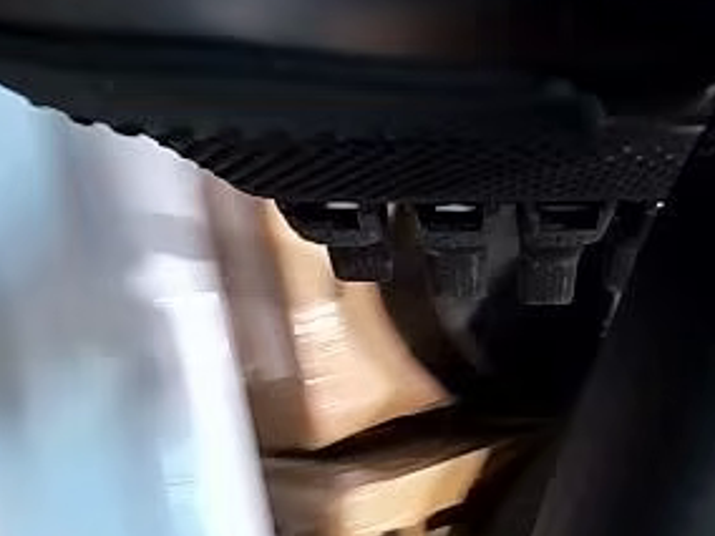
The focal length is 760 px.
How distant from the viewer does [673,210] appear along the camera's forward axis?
0.059 meters

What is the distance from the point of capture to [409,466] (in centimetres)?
30.8

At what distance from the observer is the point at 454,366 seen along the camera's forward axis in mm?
360

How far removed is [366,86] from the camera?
0.063m

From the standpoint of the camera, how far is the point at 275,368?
0.336m

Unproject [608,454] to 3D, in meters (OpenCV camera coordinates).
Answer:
(0.020, 0.015, 0.058)

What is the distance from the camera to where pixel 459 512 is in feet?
1.027

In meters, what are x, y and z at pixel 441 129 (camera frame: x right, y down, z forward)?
(0.008, -0.012, 0.069)

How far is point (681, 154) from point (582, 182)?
1.5 cm

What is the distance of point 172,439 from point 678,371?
0.179 meters

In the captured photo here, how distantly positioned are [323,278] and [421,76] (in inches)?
10.61

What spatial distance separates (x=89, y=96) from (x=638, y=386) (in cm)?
5.0

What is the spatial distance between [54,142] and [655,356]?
0.221m

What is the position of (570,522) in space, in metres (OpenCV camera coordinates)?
(0.018, 0.022, 0.062)

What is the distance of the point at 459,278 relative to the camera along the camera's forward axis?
159 millimetres

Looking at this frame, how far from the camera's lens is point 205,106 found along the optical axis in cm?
6.9

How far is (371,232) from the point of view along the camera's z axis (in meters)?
0.134
